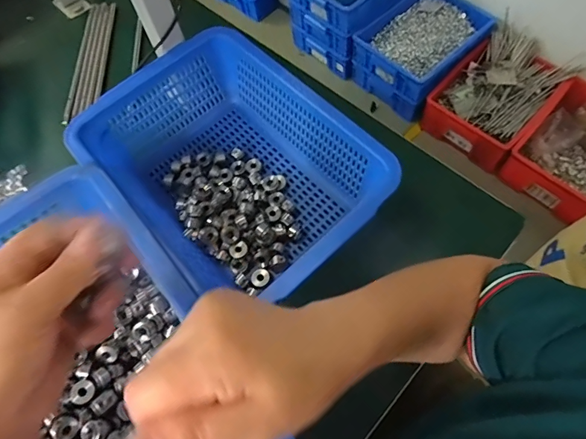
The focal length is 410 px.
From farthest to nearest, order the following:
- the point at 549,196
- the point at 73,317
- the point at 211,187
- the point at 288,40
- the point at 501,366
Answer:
the point at 288,40, the point at 549,196, the point at 211,187, the point at 501,366, the point at 73,317

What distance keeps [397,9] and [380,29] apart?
9.4 cm

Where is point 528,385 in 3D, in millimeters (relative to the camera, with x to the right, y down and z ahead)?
(155, 109, 267)

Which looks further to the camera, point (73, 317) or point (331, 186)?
point (331, 186)

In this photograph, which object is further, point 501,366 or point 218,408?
point 501,366

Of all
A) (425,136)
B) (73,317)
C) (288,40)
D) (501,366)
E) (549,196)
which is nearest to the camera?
(73,317)

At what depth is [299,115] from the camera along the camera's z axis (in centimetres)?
46.8

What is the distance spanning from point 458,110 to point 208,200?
3.888ft

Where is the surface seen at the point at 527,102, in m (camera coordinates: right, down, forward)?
(0.805, -0.402, 1.356)

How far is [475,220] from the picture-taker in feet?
1.576

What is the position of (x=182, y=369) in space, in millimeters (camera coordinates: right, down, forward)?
(-49, 67, 191)

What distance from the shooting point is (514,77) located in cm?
137.2

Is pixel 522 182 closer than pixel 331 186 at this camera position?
No

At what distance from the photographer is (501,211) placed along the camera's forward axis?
18.62 inches

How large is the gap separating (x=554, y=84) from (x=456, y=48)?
36.1 cm

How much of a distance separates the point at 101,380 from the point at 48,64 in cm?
50.7

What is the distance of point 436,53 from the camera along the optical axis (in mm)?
1464

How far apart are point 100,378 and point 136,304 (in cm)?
7.3

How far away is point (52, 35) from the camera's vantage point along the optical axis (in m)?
0.673

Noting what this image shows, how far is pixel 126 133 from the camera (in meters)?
0.501

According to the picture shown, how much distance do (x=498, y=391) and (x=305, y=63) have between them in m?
1.627

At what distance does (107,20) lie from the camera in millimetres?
641

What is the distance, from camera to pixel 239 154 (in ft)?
1.696
